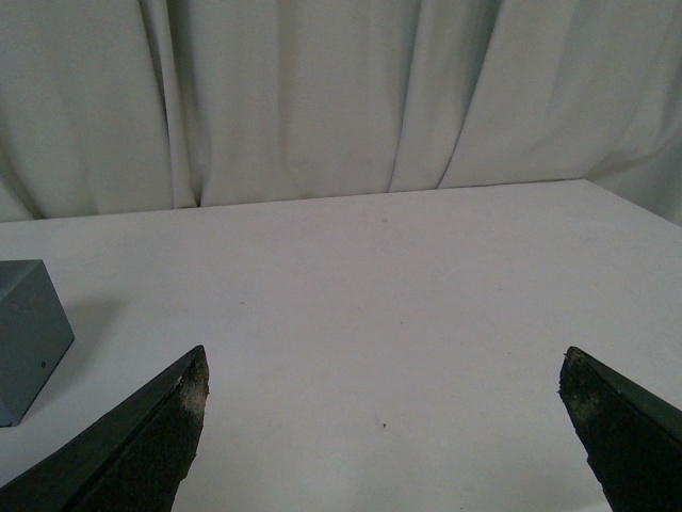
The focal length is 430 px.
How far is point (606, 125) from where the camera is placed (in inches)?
26.18

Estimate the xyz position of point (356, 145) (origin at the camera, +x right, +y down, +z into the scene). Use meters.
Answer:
(0.021, -0.164, 0.602)

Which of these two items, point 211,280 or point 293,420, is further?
point 211,280

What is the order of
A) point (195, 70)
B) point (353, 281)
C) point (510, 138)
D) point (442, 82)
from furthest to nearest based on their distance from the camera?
point (510, 138), point (442, 82), point (195, 70), point (353, 281)

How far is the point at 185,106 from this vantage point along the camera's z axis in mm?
528

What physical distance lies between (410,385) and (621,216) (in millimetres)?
471

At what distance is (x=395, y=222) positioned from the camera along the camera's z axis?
1.920ft

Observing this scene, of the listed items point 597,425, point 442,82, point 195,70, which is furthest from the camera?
point 442,82

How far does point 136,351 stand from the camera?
363mm

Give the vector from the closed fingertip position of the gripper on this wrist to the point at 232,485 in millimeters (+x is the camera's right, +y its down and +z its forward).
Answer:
(-75, 116, 160)

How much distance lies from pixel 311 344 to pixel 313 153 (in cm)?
31.9

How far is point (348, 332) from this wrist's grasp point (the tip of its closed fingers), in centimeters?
28.9

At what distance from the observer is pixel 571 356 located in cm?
9.5

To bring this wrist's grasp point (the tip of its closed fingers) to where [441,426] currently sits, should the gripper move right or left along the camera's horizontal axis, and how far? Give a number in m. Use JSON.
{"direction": "right", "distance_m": 0.063}

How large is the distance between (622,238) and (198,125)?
57.1cm

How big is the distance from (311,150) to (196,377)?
21.06 inches

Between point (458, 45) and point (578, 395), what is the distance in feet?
1.84

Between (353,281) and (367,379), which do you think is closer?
(367,379)

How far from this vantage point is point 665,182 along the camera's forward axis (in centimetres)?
74.6

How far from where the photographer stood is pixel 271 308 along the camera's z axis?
0.42m

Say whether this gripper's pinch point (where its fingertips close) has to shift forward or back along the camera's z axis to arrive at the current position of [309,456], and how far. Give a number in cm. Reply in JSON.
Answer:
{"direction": "forward", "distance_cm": 17.8}

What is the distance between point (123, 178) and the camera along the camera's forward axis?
1.857 ft

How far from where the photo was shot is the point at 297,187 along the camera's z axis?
0.63 meters

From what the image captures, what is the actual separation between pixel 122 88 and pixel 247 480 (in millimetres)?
454

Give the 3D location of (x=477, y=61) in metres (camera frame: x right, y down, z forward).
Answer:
(0.184, -0.269, 0.568)

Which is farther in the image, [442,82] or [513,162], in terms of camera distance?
[513,162]

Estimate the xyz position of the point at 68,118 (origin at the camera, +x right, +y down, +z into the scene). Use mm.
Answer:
(-332, -173, 511)
